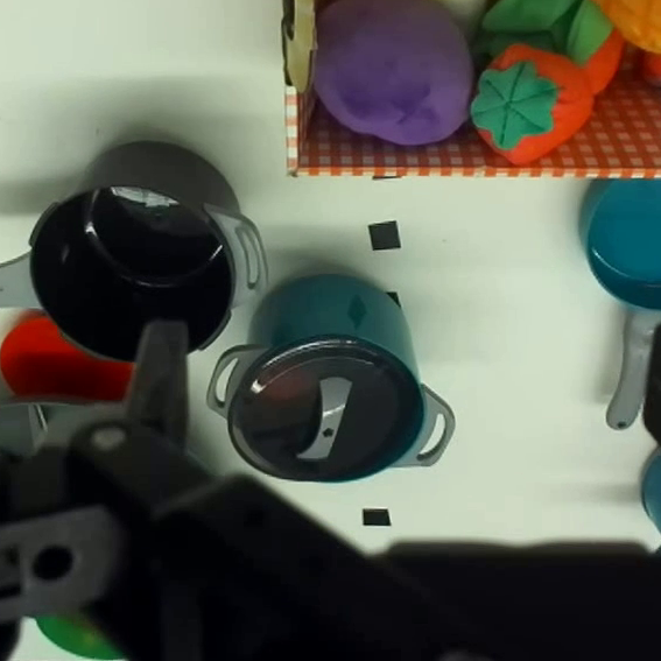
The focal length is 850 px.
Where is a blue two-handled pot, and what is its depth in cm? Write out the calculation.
Location: (333, 414)
Edge pixels: (230, 437), (412, 347)
Apparent size = √((412 - 230)² + (437 - 347)²) = 203 px
Physical size ≈ 12.1 cm
Depth = focal length × physical size / apparent size = 850 × 12.1 / 203 = 50.7 cm
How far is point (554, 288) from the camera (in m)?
0.558
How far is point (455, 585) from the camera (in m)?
0.089
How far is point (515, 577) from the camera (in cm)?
9.2
